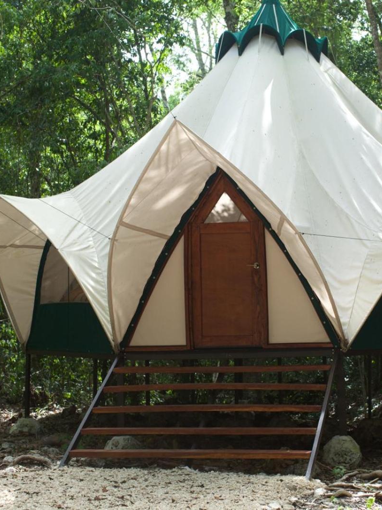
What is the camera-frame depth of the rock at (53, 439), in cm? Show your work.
Edge pixels: (40, 441), (71, 439)
True span across the view ≈ 30.4 cm
Span in pixels = √((71 - 40)² + (441 - 439)²) = 31 px
Focal length ≈ 740 px
Distance = focal length × true span / span in pixels = 740 × 30.4 / 31 = 725.7 cm
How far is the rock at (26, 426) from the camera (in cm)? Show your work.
Edge pixels: (10, 428), (40, 427)
True span across the view ≈ 32.9 cm
Span in pixels = √((40 - 10)² + (428 - 427)²) = 30 px
Distance = focal length × true span / span in pixels = 740 × 32.9 / 30 = 811.5 cm
